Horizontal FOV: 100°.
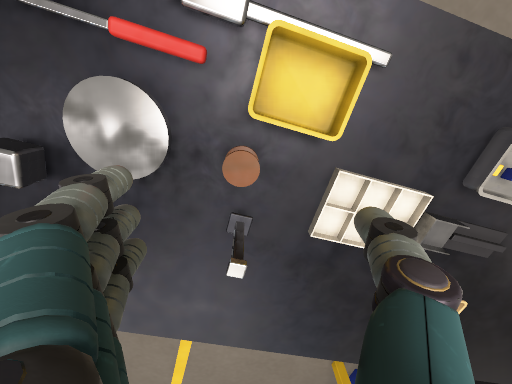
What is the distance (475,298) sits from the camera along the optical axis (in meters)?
0.613

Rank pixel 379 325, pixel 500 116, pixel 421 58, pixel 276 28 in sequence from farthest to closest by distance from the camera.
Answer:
pixel 500 116 → pixel 421 58 → pixel 276 28 → pixel 379 325

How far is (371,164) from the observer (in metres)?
0.445

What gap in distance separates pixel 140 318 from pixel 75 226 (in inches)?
25.22

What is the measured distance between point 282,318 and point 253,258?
0.233m

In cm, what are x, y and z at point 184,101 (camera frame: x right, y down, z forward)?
(-12.9, -16.3, 38.5)

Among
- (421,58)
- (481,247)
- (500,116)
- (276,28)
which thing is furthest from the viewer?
(481,247)

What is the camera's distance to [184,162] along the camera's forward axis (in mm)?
428

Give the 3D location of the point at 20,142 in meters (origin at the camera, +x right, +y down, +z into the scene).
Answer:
(-0.428, -0.090, 0.389)

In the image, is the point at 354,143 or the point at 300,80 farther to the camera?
the point at 354,143

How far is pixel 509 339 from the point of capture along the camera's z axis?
69.4 cm

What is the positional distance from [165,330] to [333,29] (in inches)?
32.09

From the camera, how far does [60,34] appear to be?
1.118ft

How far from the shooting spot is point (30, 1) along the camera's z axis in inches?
12.32

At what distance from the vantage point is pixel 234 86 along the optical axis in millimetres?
379

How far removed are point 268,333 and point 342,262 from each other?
0.319 meters

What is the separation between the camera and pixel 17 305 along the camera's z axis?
54 millimetres

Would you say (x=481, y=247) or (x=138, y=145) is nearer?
(x=138, y=145)

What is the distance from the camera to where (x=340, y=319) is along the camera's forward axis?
2.056 ft

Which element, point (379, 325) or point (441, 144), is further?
point (441, 144)

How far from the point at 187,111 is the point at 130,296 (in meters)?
0.498

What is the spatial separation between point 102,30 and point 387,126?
52.2 centimetres

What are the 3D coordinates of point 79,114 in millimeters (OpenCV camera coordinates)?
(-303, -133, 367)
